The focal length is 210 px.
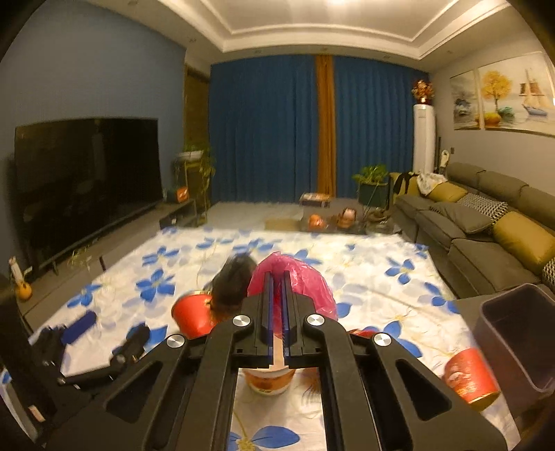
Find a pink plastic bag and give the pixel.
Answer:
(305, 278)

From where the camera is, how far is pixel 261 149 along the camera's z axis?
3.17m

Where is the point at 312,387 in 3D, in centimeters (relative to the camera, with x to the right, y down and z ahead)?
(4.3, 18.9, 19.8)

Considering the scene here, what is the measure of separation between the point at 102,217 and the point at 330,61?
3.53 m

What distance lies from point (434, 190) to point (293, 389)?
2613 mm

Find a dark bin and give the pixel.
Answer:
(513,333)

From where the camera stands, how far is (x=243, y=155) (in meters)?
3.24

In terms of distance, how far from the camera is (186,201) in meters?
2.08

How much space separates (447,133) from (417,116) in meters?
0.54

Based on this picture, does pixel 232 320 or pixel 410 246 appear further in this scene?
pixel 410 246

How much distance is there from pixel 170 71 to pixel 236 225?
214.0cm

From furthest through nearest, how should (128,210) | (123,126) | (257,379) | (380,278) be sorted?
1. (128,210)
2. (123,126)
3. (380,278)
4. (257,379)

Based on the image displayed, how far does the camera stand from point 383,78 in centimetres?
245.2

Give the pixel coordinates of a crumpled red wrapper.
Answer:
(361, 333)

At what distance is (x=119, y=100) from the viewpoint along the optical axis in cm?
125.4

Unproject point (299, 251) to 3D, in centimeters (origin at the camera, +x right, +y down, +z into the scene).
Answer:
(5.7, 6.0, 52.4)

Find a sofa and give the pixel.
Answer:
[486,226]

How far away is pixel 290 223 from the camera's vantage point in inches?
80.50

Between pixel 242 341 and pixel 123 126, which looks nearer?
pixel 242 341

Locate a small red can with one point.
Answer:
(468, 378)

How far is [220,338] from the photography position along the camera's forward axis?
0.07 m

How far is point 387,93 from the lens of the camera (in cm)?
253.2
